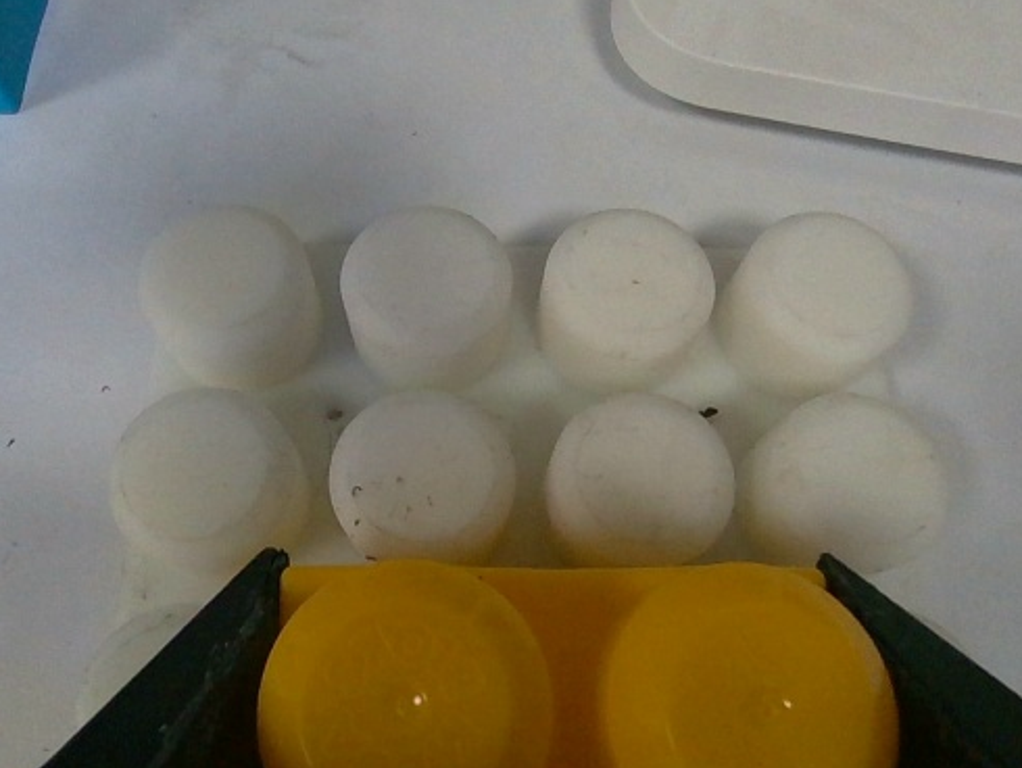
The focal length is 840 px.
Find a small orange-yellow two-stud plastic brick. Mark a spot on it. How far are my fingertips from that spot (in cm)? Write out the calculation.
Where the fingertips would meet: pixel (547, 589), depth ≈ 10.2 cm
Small orange-yellow two-stud plastic brick: pixel (457, 716), depth ≈ 6.8 cm
Ahead = object depth - fingertip depth = 6.8 - 10.2 = -3.4 cm
Right of the fingertips ≈ -1.1 cm
Down from the fingertips ≈ 0.4 cm
Distance = sqrt(ahead^2 + right^2 + down^2) = sqrt((-3.4)^2 + (-1.1)^2 + 0.4^2) = 3.6 cm
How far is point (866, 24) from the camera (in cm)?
14.8
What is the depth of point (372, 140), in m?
0.15
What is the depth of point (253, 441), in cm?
10.8
